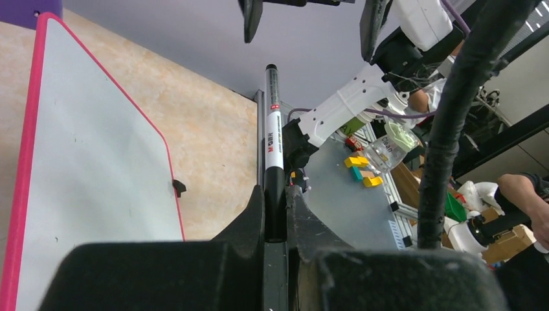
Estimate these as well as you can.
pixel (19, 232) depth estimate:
17 cm
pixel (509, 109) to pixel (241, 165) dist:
488 cm
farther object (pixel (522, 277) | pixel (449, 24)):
pixel (522, 277)
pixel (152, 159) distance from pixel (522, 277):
111 cm
